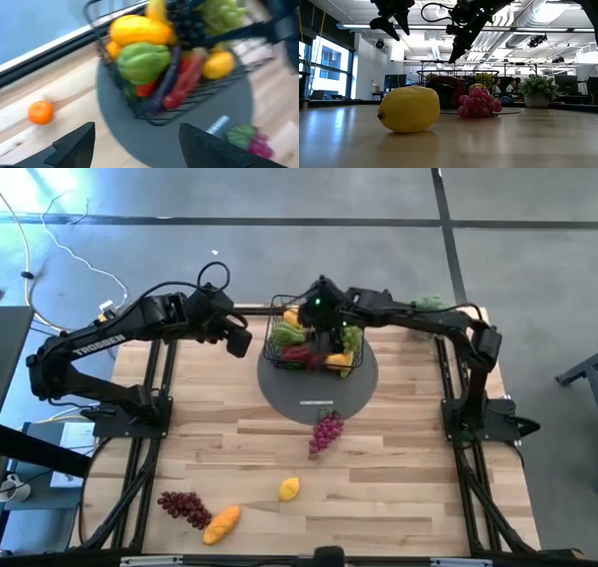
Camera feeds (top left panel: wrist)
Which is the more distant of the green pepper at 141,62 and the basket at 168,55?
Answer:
The basket
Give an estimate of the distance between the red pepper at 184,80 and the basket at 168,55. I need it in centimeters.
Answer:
5.7 cm
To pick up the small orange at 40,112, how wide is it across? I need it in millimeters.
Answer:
44 mm
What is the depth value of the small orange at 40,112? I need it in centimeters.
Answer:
31.0 cm
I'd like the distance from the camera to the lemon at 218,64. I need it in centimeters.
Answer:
33.8 cm
